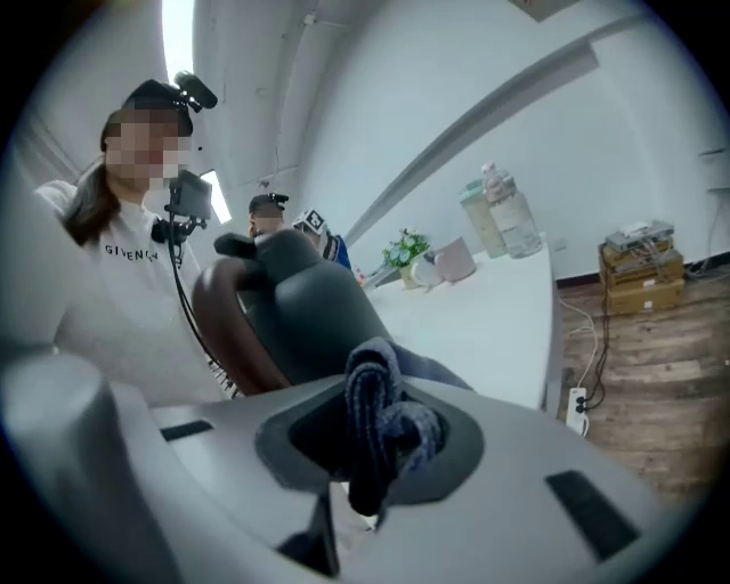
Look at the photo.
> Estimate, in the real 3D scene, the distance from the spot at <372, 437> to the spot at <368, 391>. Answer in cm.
2.8 cm
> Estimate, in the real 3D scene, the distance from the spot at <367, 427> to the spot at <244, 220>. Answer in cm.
449.2 cm
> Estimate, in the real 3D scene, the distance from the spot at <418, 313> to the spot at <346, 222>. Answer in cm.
245.2 cm
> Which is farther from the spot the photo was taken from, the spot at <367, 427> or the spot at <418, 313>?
The spot at <418, 313>
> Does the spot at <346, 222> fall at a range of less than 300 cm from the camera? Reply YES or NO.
YES
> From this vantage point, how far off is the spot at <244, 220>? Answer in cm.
318.7 cm
